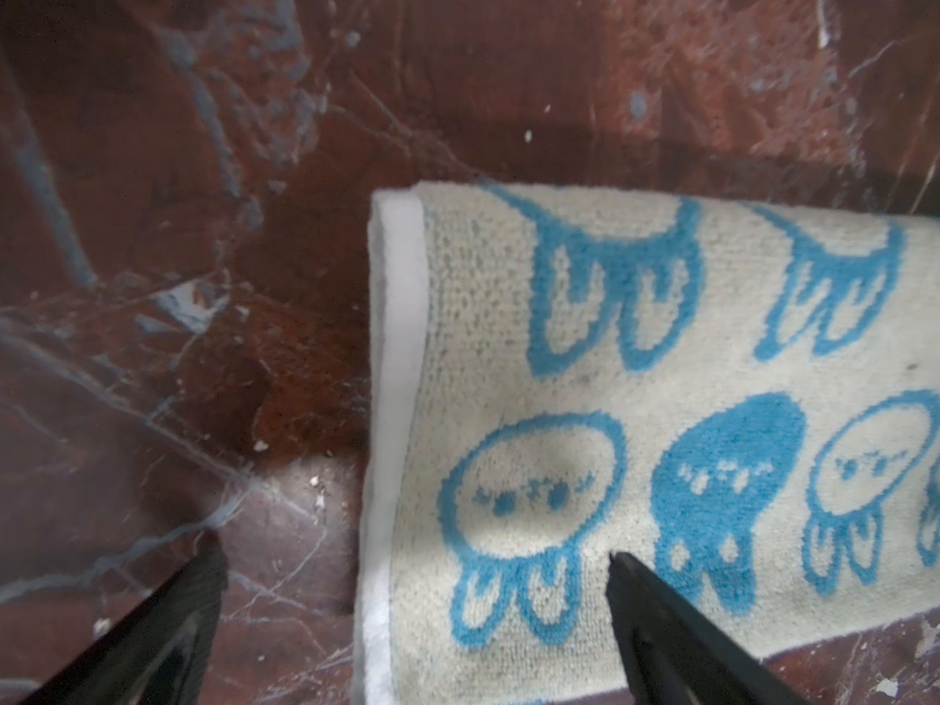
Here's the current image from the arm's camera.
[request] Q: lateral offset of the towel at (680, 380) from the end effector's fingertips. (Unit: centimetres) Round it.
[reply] 6 centimetres to the right, approximately.
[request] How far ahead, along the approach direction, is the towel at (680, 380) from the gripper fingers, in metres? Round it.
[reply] Around 0.02 metres forward.
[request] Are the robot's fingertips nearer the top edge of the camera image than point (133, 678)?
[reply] Yes.
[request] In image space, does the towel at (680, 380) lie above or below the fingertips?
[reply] The towel at (680, 380) appears above the fingertips in the image.
